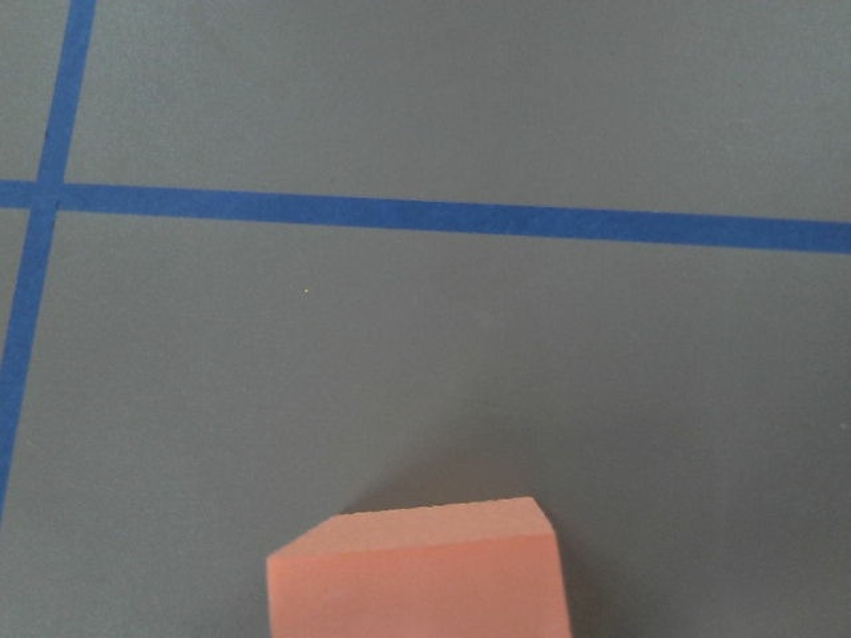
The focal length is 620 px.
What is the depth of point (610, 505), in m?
0.18
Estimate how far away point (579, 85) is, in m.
0.20
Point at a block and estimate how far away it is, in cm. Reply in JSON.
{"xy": [466, 570], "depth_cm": 12.3}
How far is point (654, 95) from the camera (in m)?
0.20
